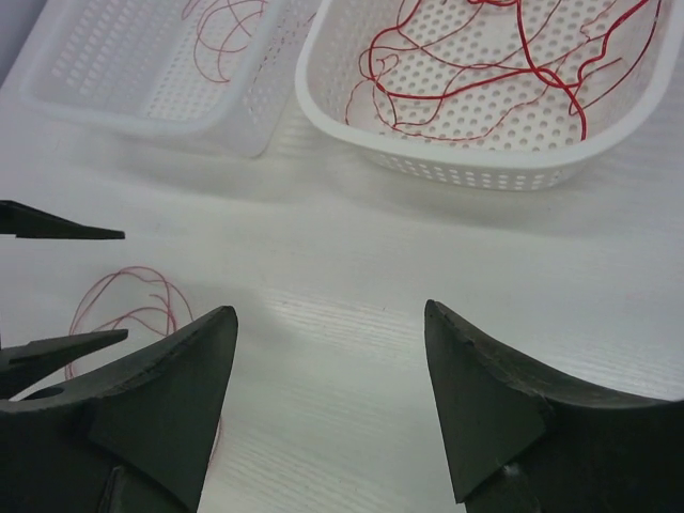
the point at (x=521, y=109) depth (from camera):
34.0 cm
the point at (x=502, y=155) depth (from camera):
24.6 cm
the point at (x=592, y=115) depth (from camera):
31.5 cm
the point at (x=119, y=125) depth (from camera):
33.9 cm
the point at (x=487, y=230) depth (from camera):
32.2 cm
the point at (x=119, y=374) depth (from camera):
8.5 cm
